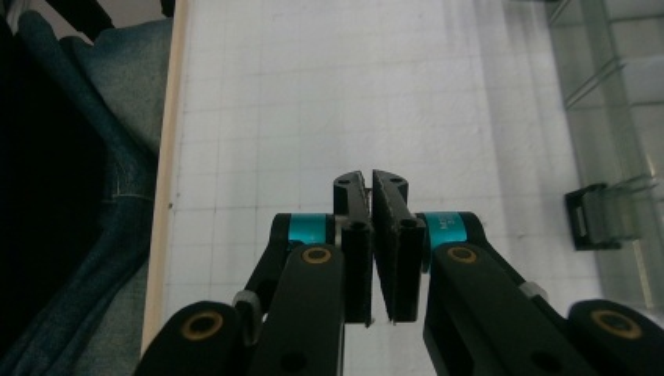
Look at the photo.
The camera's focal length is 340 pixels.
point (43, 328) depth estimate (cm): 25.8
point (43, 328) ↔ point (373, 90) distance (cm): 30.0
distance camera to point (403, 229) (cm): 7.7
d(point (155, 82), point (313, 75)) (cm): 16.5
